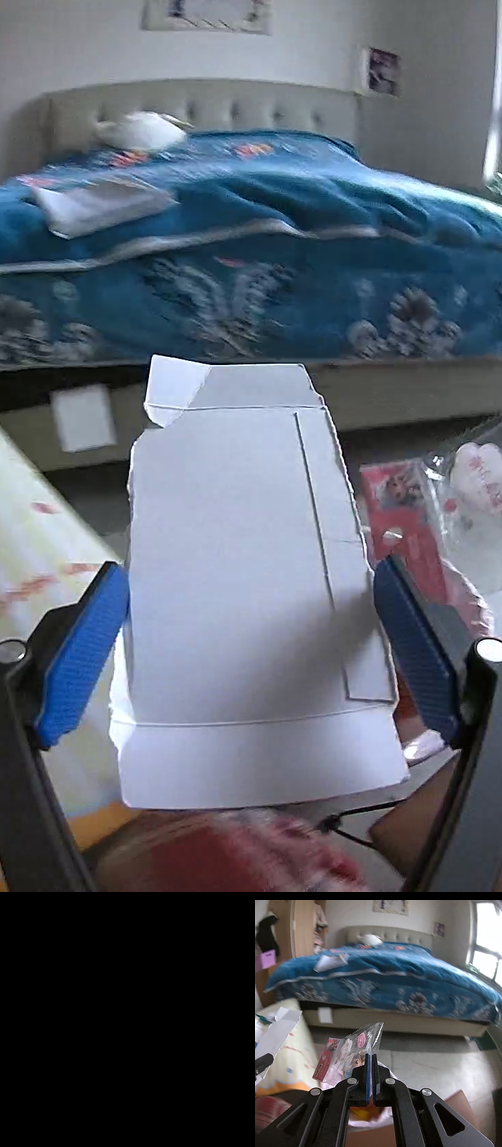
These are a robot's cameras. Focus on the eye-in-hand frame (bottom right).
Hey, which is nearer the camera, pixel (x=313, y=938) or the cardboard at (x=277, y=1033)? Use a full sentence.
Of pixel (x=313, y=938) and the cardboard at (x=277, y=1033), the lower depth value goes to the cardboard at (x=277, y=1033).

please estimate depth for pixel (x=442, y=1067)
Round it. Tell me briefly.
The range from the camera to pixel (x=442, y=1067) is 70 centimeters.

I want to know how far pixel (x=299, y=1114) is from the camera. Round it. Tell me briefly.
The z-distance from the camera to pixel (x=299, y=1114) is 4 centimeters.

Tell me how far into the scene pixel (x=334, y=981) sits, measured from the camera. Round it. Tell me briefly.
Pixel (x=334, y=981) appears at a camera distance of 51 centimeters.

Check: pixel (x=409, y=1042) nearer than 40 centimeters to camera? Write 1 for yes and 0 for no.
0

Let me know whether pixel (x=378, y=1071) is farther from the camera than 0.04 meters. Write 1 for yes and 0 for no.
1

